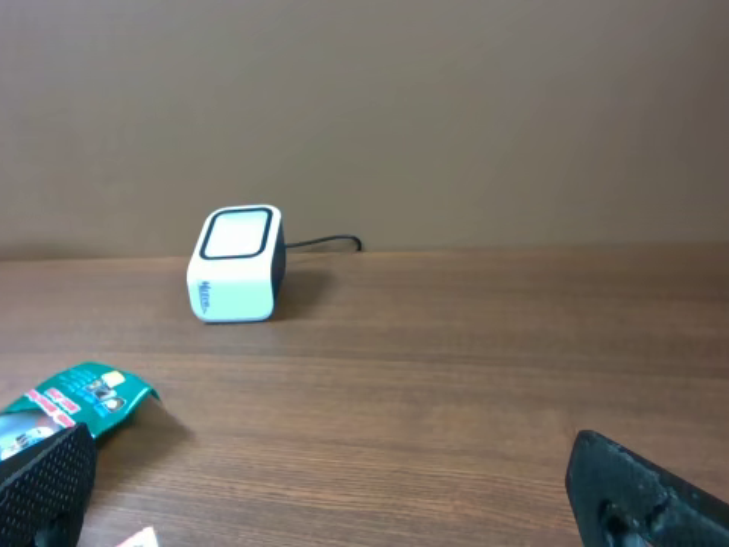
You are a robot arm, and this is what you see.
Were the photo printed and hung upside down on a wall, which of the white barcode scanner at (236, 268) or the teal packet at (94, 394) would be seen nearer the ceiling? -> the teal packet
To carry the white barcode scanner at (236, 268) over to the teal packet at (94, 394), should the arm head toward the right side of the frame? -> no
Is it false that the teal packet at (94, 394) sits left of the photo's centre? -> no
Scanning the gripper right-to-left across the camera view, does it line up with the white barcode scanner at (236, 268) before or after crossing where it is now? -> after
